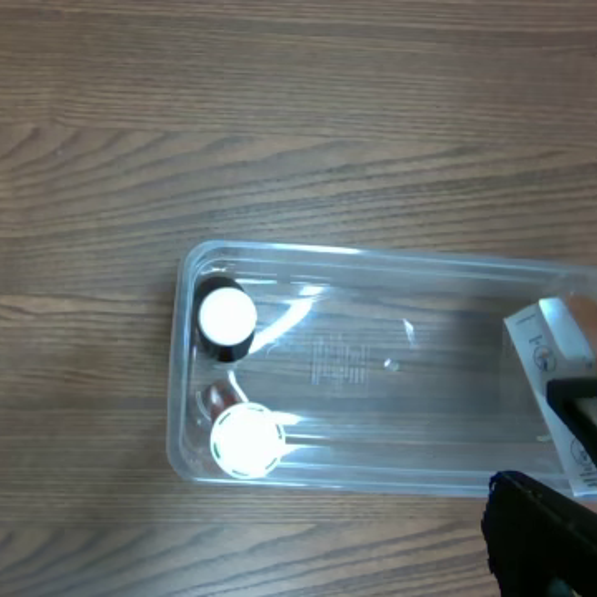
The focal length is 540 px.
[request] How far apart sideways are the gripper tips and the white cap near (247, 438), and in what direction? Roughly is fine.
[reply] The horizontal offset in the image from the tool tip to the white cap near (247, 438) is 10mm right.
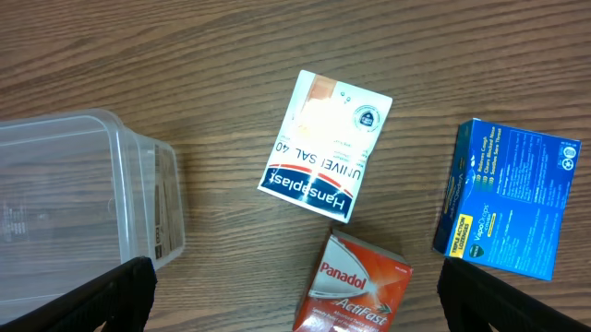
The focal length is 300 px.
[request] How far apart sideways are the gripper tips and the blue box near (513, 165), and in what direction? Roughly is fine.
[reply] The horizontal offset in the image from the tool tip to the blue box near (513, 165) is 172mm right.
